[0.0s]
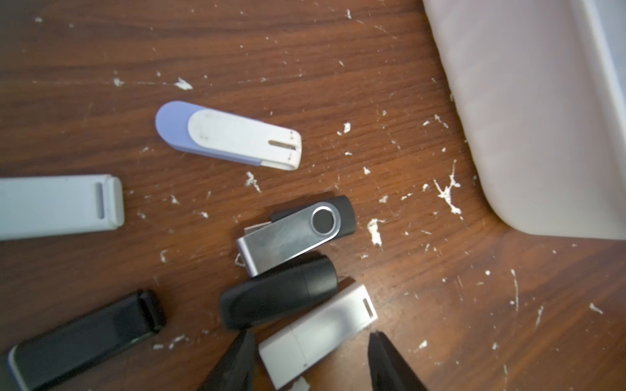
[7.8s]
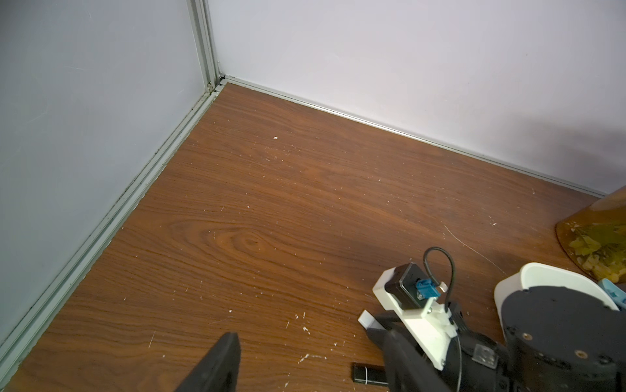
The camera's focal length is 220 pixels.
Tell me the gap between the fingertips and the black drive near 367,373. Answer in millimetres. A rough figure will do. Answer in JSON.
{"answer_mm": 245}
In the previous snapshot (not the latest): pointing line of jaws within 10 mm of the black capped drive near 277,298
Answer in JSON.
{"answer": false}
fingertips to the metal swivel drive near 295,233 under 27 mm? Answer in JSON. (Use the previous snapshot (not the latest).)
{"answer": false}
